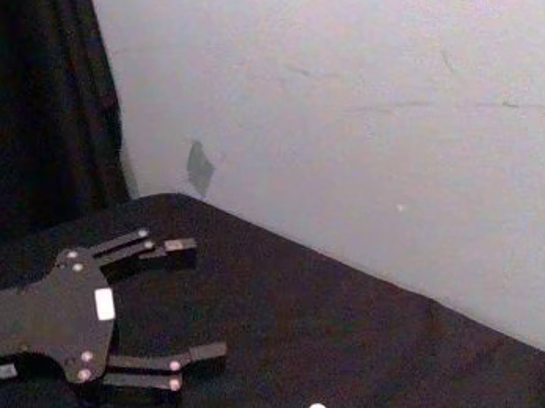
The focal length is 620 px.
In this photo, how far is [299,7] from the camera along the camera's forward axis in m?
0.546

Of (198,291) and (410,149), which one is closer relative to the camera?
(410,149)

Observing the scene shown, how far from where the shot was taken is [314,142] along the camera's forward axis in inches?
23.16

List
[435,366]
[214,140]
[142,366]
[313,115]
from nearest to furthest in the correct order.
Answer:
[142,366] → [435,366] → [313,115] → [214,140]

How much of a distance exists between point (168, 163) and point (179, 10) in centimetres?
22.3

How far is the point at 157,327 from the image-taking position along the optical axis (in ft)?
1.757

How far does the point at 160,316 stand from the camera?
1.820ft

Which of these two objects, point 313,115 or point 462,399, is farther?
point 313,115

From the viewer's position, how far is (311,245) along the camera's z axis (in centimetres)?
64.3

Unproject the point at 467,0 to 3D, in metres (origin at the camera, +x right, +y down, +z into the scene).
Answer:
(0.129, -0.135, 0.413)

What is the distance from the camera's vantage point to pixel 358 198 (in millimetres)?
564

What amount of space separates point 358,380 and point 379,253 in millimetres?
159

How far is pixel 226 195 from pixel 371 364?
1.163 ft

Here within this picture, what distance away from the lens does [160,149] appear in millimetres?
854

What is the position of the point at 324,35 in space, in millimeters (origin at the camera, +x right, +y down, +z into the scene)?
(44, -142, 532)

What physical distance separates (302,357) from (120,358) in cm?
20.3

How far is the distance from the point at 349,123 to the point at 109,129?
0.494 meters

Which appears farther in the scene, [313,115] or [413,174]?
[313,115]

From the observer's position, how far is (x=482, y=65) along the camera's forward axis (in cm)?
41.9

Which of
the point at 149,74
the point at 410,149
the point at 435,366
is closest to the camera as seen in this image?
the point at 435,366

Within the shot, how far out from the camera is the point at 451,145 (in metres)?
0.461

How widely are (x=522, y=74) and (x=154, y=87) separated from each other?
516mm

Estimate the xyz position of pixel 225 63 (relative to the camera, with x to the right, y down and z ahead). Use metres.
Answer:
(-0.049, -0.147, 0.665)
